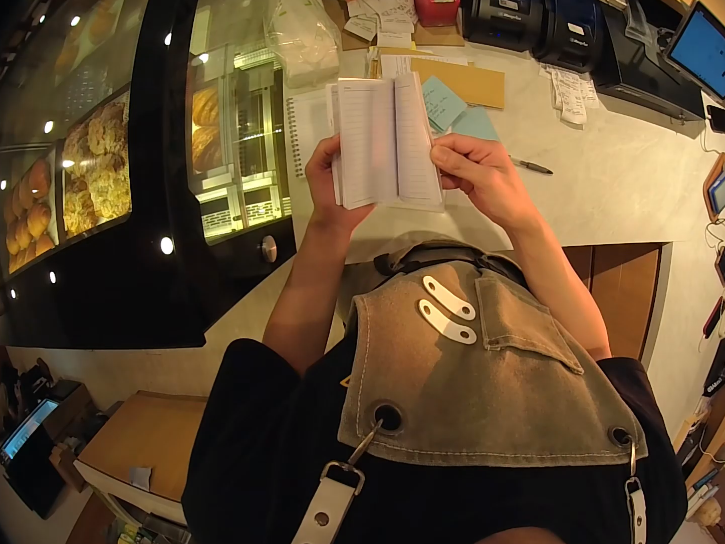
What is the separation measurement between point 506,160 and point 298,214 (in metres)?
0.34

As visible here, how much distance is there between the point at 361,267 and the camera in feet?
1.71

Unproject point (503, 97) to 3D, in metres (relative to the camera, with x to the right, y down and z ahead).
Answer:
(0.231, -0.307, 0.430)

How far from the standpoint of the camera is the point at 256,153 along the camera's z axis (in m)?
0.60

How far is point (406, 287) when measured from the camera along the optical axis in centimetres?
26.8

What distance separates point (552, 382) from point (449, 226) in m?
0.34

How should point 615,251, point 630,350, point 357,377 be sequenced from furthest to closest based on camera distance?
1. point 615,251
2. point 630,350
3. point 357,377

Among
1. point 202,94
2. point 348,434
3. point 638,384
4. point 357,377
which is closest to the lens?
point 348,434

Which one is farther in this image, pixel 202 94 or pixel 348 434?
pixel 202 94

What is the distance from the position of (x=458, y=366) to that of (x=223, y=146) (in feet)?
1.44

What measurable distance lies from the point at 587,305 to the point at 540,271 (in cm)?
8.5

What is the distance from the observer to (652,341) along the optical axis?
545 mm

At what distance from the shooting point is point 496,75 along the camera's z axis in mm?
416

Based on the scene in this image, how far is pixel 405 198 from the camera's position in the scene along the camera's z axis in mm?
362

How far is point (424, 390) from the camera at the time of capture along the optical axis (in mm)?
206

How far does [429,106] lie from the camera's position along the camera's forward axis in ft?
1.37

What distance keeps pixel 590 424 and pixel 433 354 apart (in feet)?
0.47

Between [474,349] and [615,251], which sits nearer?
[474,349]

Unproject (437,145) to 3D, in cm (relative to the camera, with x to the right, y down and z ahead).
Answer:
(7.3, -13.0, 29.0)

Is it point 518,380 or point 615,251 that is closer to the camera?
point 518,380

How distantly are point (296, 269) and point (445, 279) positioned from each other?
0.623 feet

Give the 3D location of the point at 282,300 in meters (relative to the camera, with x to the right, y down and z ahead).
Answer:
(-0.106, 0.037, 0.396)

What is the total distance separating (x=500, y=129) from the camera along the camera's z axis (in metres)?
0.45
